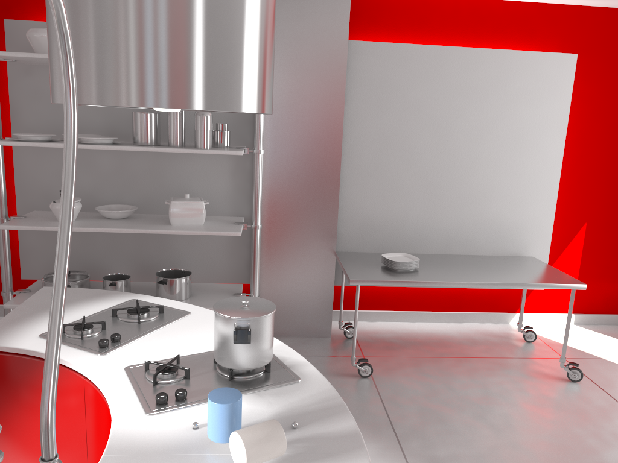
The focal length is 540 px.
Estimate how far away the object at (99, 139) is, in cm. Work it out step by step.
Endpoints: (77, 138), (116, 140)
Real size ≈ 24.4 cm
Size in the image = √((116 − 77)² + (140 − 138)²) = 39 px
Depth = focal length × real size / size in the image = 540 × 24.4 / 39 = 337.8 cm
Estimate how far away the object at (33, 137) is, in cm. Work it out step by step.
Endpoints: (12, 136), (55, 137)
Real size ≈ 27.2 cm
Size in the image = √((55 − 12)² + (137 − 136)²) = 43 px
Depth = focal length × real size / size in the image = 540 × 27.2 / 43 = 341.6 cm
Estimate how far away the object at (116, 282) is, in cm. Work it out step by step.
Endpoints: (102, 280), (130, 283)
Real size ≈ 19.3 cm
Size in the image = √((130 − 102)² + (283 − 280)²) = 28 px
Depth = focal length × real size / size in the image = 540 × 19.3 / 28 = 372.2 cm
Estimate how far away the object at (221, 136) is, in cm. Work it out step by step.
Endpoints: (221, 123), (221, 147)
Real size ≈ 16.4 cm
Size in the image = 147 − 123 = 24 px
Depth = focal length × real size / size in the image = 540 × 16.4 / 24 = 369.0 cm
